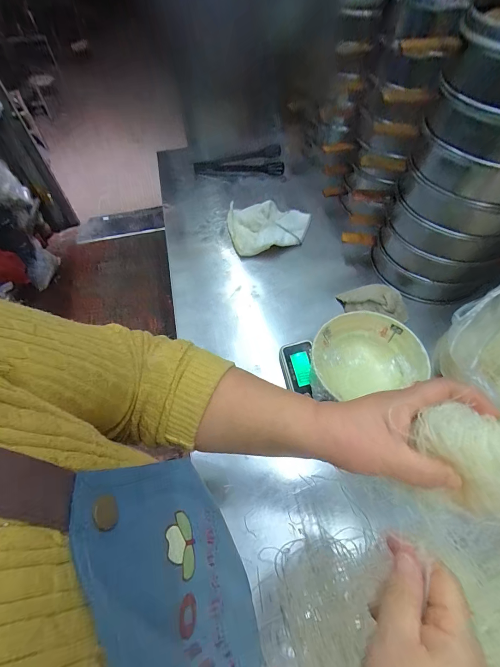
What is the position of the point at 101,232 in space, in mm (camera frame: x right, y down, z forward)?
(-959, -650, 1987)

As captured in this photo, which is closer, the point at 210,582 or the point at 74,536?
the point at 74,536

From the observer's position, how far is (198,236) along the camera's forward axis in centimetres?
81.8

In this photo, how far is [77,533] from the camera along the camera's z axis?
14.5cm

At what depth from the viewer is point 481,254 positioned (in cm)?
56.2

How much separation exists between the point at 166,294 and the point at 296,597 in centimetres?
177.0

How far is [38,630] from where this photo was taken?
117mm

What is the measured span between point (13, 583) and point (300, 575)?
42.2cm

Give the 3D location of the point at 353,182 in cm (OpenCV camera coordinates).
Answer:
(25.6, -37.4, 76.2)

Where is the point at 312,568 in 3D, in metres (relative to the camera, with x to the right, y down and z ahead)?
(0.087, 0.326, 0.427)

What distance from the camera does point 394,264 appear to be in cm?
65.3

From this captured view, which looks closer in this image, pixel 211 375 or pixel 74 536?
pixel 74 536

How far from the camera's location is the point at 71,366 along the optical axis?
0.655ft

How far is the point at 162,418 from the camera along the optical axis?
27.6 centimetres

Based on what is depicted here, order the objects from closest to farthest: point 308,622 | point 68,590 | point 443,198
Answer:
point 68,590 → point 308,622 → point 443,198

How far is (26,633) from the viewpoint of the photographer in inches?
4.48

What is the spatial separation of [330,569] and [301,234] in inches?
26.91

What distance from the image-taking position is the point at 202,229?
829 millimetres

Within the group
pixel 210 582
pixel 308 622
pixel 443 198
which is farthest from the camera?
pixel 443 198

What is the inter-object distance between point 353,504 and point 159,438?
343 mm

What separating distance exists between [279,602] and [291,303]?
504mm

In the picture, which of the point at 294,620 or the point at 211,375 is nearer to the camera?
the point at 211,375

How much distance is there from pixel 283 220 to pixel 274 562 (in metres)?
0.733
